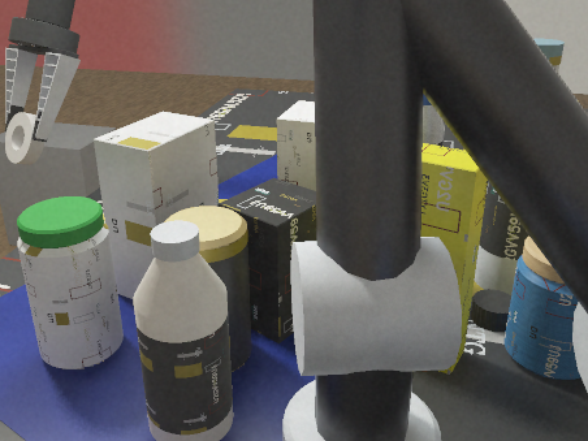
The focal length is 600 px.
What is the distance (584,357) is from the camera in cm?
36.6

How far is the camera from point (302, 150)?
54.9 cm

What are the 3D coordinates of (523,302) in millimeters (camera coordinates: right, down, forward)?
(172, 61, 472)

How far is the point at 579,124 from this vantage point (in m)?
0.299

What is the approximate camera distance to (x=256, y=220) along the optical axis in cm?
47.7

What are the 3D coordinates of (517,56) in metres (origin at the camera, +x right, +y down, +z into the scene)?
(0.106, -0.078, 0.290)

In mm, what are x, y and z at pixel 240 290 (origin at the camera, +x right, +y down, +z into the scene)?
(-41, 53, 453)

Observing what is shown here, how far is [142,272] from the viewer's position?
0.547 m

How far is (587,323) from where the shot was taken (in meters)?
0.361

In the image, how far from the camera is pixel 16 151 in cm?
73.9

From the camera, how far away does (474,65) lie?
290 millimetres

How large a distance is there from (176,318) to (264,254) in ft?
0.437

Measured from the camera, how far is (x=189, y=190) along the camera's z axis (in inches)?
21.43
